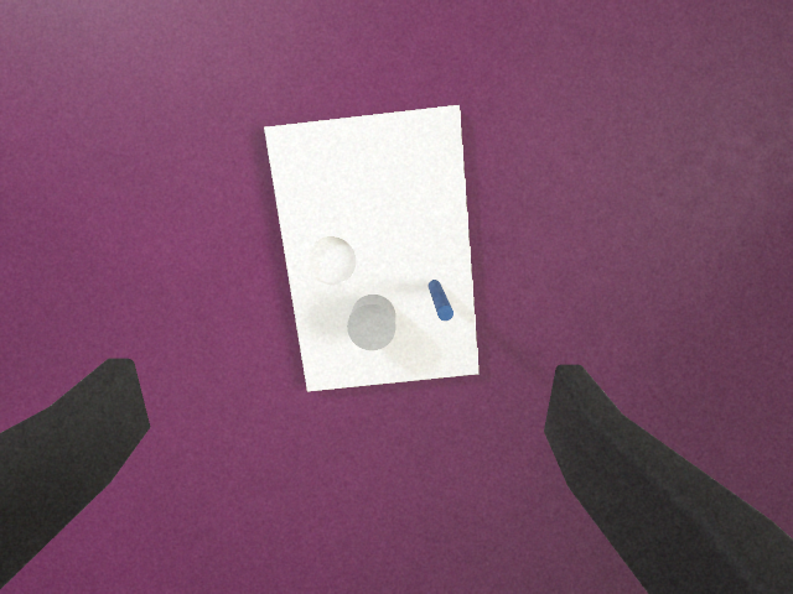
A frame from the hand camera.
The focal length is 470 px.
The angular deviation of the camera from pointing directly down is 13°.
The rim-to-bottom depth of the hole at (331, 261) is 0.005 m.
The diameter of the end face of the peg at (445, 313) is 0.007 m.
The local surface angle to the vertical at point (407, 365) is 90°.
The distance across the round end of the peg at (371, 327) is 0.025 m.
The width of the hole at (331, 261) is 0.027 m.
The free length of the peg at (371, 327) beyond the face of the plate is 0.023 m.
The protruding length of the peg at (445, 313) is 0.058 m.
